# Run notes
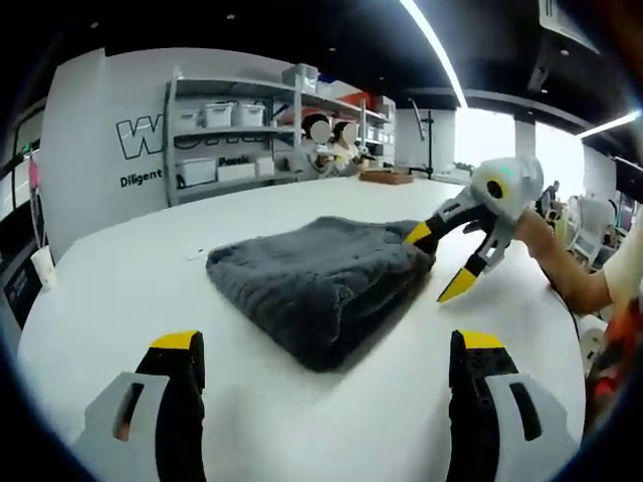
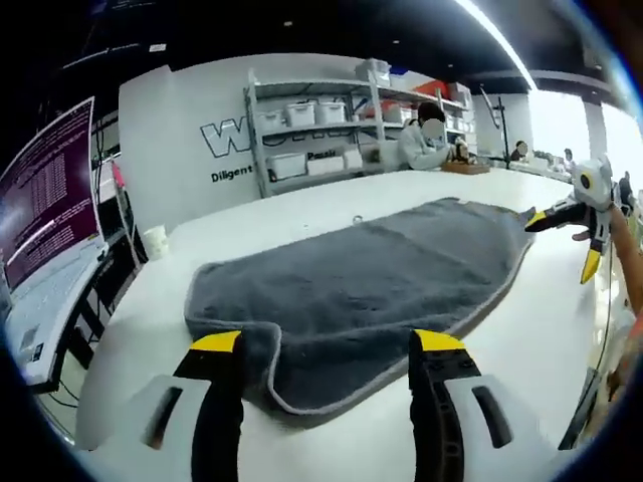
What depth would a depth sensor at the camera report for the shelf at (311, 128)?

approx. 79.1 inches

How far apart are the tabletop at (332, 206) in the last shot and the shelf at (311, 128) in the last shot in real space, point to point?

approx. 67.7 inches

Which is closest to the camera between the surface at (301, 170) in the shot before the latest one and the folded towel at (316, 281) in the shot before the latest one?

the folded towel at (316, 281) in the shot before the latest one

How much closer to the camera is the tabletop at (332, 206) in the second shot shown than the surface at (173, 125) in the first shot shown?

24.4 inches

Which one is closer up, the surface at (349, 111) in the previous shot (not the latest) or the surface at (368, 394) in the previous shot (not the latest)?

the surface at (368, 394) in the previous shot (not the latest)

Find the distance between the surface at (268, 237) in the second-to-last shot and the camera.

approx. 13.9 inches

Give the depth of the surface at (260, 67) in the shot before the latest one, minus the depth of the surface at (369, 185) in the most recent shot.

49.7 inches

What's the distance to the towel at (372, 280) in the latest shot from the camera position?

approx. 10.2 inches

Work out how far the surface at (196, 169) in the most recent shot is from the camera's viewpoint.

approx. 83.4 inches

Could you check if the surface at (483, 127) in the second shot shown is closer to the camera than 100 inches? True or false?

false

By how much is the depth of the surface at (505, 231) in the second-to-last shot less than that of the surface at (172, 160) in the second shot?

67.8 inches

